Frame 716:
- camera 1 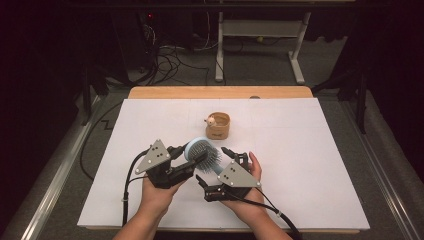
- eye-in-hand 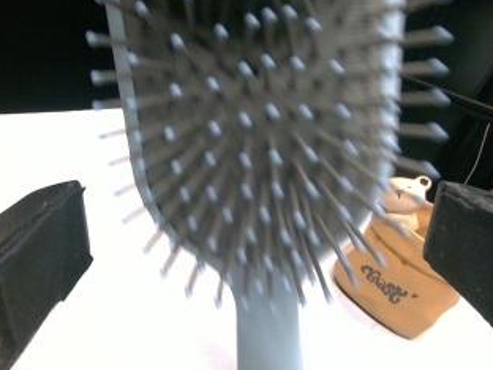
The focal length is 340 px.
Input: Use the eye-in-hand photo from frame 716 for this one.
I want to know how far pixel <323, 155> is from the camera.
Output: 89 mm
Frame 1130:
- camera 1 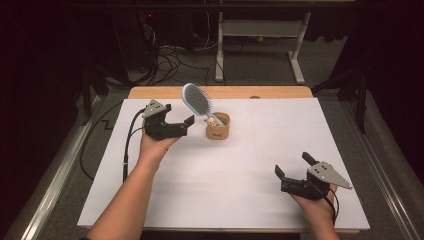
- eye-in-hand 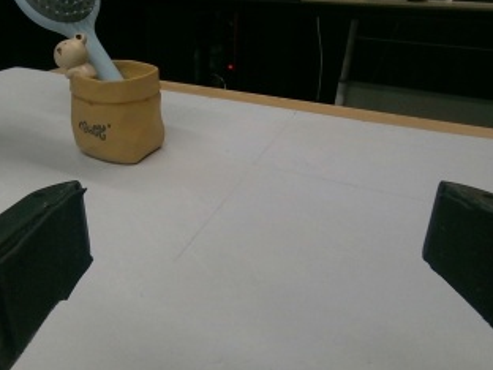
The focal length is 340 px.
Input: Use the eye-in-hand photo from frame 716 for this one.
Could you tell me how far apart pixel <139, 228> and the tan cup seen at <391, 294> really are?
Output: 194 mm
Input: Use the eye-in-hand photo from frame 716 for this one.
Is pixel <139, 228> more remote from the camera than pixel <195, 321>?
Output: yes
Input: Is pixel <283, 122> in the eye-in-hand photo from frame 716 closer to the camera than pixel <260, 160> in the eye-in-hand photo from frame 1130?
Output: yes
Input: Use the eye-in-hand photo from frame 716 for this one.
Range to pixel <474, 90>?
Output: 1371 mm
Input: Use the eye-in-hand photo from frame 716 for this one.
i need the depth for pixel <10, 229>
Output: 61 mm
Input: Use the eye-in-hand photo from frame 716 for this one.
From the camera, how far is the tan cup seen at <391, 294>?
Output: 244 mm
